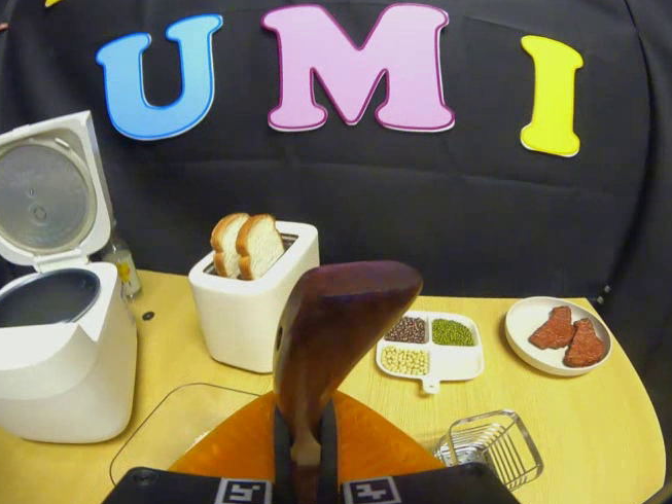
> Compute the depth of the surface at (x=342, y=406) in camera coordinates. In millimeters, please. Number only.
117
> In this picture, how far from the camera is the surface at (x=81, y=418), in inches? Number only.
9.0
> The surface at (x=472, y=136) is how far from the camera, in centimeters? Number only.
57.3
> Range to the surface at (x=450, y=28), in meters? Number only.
0.469
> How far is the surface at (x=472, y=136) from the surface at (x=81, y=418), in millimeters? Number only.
786
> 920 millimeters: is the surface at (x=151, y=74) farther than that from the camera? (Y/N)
N.
